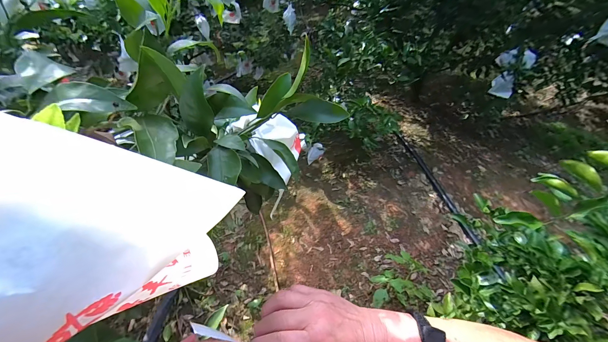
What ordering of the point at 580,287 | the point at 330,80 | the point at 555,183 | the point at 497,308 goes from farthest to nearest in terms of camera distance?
the point at 330,80 > the point at 497,308 > the point at 580,287 > the point at 555,183

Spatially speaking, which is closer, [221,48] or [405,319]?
[405,319]

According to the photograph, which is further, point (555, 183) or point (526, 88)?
point (526, 88)

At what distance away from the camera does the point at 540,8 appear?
168.8cm

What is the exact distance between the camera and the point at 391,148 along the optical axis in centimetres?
200.7

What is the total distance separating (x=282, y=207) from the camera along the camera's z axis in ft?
5.54

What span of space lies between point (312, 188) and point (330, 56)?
2.730 feet

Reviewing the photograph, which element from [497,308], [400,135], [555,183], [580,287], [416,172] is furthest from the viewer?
[400,135]

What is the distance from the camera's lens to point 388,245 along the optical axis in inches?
58.33

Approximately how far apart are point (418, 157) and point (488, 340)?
1.76 meters

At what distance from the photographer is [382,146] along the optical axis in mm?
2025

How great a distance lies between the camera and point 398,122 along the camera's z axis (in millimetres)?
2086

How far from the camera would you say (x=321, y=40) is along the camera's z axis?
1801 millimetres

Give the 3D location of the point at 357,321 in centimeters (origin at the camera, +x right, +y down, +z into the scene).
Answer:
(5.8, 16.4, 29.0)

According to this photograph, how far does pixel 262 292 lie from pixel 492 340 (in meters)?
1.17

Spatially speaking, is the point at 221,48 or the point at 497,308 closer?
the point at 497,308

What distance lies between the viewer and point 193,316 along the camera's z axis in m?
1.24

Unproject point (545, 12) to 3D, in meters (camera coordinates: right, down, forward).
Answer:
(1.497, -0.985, 1.645)

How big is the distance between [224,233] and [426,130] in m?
1.69

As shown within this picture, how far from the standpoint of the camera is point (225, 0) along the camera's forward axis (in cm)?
203.9

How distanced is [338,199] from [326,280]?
50.9 cm

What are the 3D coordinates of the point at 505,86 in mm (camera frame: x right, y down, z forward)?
(1224, -516, 1612)

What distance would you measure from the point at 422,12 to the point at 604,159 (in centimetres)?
180.8
